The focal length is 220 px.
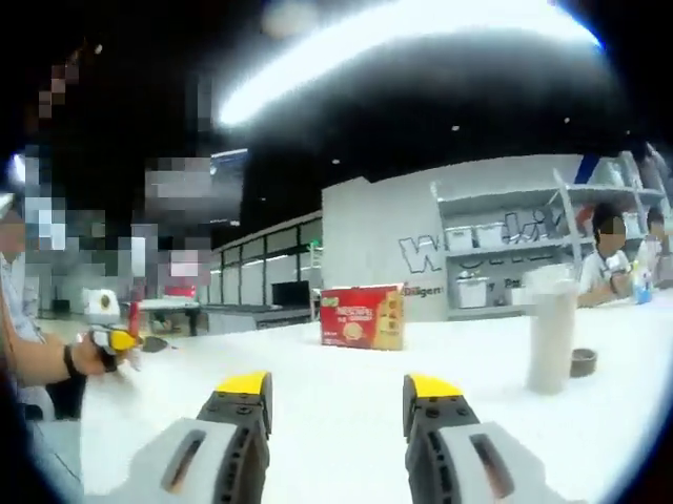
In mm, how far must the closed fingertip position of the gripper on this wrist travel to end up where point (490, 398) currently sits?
234

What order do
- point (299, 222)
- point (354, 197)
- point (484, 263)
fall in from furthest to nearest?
point (299, 222) → point (354, 197) → point (484, 263)

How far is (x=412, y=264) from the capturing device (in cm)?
270.1

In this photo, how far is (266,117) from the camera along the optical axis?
1784 mm

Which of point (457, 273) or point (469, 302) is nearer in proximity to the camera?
point (469, 302)

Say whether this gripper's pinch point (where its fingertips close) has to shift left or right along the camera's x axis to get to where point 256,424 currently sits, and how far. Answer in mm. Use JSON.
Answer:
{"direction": "left", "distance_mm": 40}

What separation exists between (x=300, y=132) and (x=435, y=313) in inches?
104.30

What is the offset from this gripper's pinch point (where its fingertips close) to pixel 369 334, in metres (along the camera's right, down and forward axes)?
(0.070, 0.111, 0.447)

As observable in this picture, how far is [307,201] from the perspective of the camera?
3725 mm

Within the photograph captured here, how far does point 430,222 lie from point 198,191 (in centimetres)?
256.6

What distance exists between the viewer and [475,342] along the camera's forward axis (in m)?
0.505

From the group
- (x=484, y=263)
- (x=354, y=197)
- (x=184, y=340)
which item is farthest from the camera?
(x=354, y=197)

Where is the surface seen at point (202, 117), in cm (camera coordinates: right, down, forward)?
(-142.9, -163.0, 155.6)

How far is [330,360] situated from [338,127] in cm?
236.1

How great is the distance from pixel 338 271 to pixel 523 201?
8.321 feet

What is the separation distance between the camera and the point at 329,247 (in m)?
3.092

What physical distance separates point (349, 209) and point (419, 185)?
1.023 meters

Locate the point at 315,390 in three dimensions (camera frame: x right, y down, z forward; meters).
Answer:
(-0.036, 0.187, 0.315)

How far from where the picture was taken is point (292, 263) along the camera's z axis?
4.367 m

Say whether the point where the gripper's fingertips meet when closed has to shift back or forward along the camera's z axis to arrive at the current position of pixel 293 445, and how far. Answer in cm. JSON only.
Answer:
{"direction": "forward", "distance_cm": 3.7}

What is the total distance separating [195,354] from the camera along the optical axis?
464 millimetres

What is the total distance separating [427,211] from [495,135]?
4.625 feet

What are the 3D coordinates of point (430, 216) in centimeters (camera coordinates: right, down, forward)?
(117.0, -71.1, 260.5)

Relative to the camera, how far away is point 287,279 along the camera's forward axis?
439.4 cm

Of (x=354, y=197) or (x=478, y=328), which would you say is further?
(x=354, y=197)

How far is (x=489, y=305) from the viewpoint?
2.131 m

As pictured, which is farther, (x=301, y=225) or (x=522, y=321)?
(x=301, y=225)
